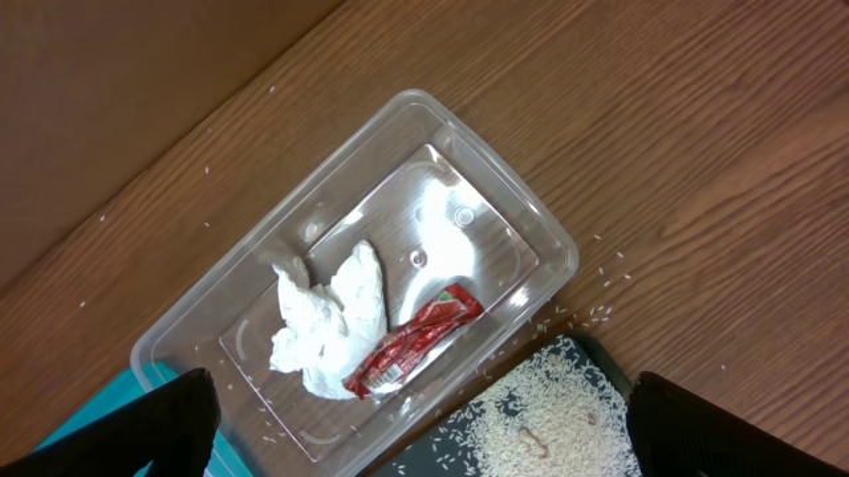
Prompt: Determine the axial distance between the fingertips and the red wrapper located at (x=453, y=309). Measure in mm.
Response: 254

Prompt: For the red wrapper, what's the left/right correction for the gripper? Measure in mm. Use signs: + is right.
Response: 27

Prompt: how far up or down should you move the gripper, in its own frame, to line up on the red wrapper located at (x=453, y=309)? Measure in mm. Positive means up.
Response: -150

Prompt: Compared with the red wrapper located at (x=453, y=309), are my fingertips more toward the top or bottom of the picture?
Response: bottom

